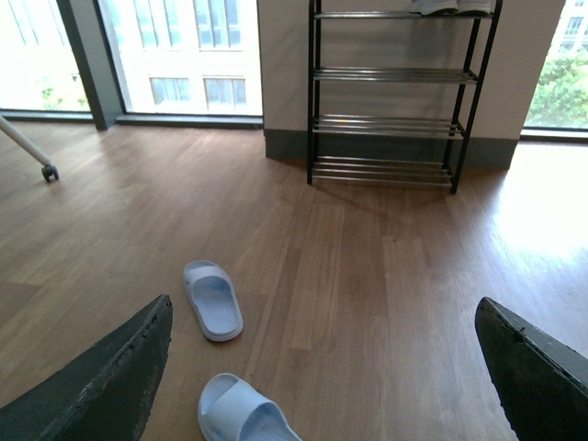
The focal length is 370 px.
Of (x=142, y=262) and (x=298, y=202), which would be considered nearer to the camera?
(x=142, y=262)

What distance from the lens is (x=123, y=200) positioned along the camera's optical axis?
46.64 inches

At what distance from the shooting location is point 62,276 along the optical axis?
2.893 ft

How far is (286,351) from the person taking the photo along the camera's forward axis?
705 mm

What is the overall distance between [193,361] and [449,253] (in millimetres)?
688

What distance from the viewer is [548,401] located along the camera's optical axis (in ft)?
0.244

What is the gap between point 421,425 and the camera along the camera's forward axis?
0.583 metres

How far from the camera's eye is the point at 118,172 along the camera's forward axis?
1.365 metres

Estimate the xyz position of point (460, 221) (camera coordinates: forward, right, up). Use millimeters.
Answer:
(1099, 502, 9)

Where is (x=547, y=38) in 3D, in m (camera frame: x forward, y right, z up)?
(1.144, 0.798, 0.589)

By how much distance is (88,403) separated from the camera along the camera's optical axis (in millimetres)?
64

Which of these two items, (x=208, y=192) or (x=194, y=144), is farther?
(x=194, y=144)

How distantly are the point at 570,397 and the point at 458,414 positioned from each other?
636 mm

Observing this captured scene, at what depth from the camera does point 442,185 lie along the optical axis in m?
1.268

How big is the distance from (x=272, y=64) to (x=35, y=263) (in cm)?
96.6

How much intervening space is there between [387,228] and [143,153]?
1055 mm

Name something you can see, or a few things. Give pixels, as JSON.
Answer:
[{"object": "shoe rack", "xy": [395, 123]}]

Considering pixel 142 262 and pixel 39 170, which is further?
pixel 39 170
